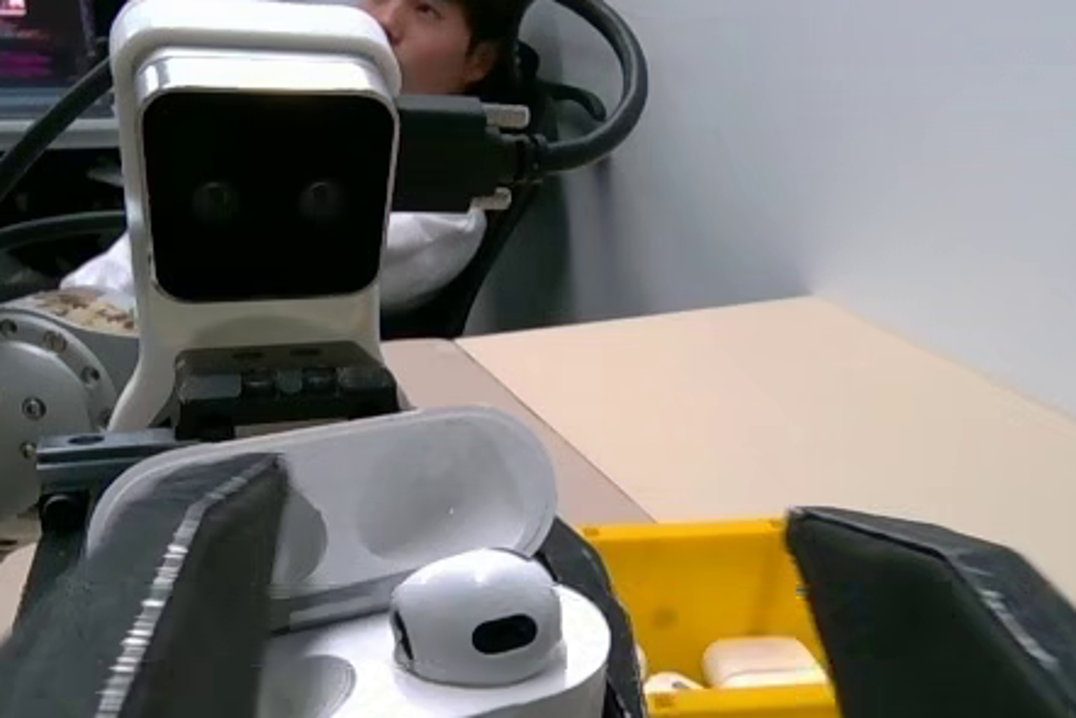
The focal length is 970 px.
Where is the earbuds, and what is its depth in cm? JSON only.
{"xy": [473, 621], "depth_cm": 10.4}
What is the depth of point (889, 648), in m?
0.084
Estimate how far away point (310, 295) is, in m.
0.178
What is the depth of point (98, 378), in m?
0.241
